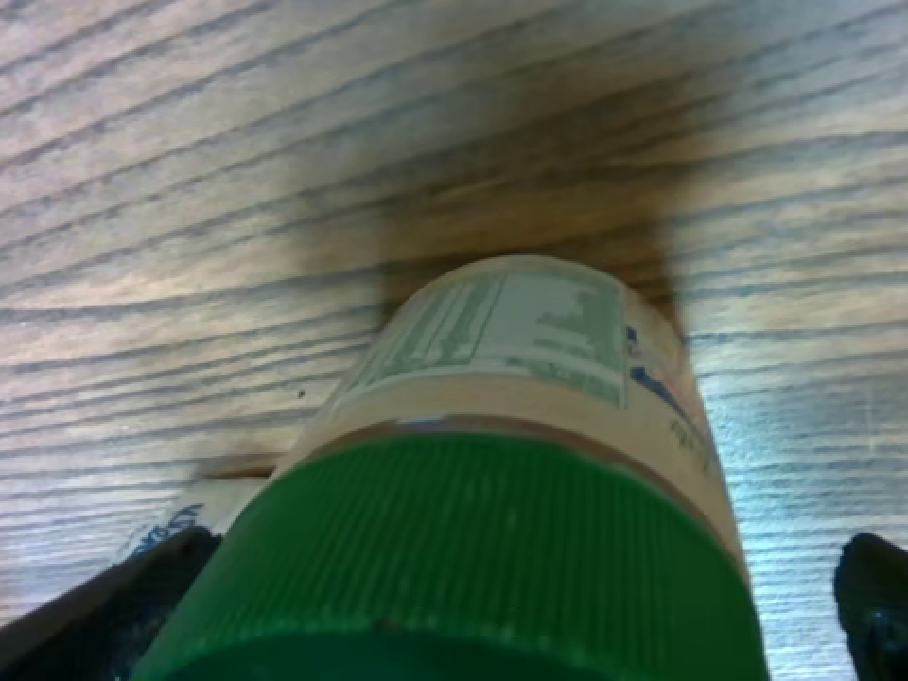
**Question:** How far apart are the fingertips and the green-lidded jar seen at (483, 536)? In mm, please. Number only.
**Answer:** 50

